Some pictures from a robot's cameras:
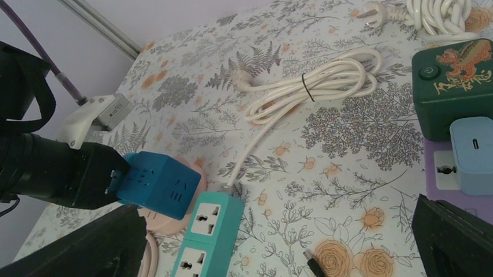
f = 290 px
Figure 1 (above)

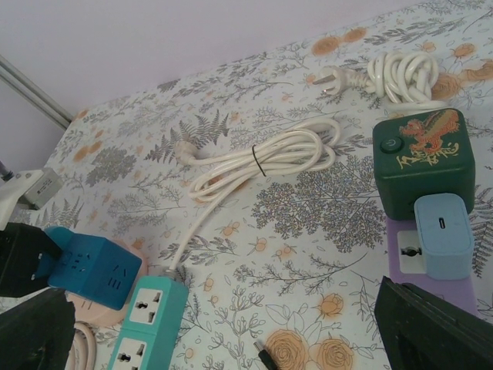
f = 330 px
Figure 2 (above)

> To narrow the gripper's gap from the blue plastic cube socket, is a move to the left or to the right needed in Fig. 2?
right
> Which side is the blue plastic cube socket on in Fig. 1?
right
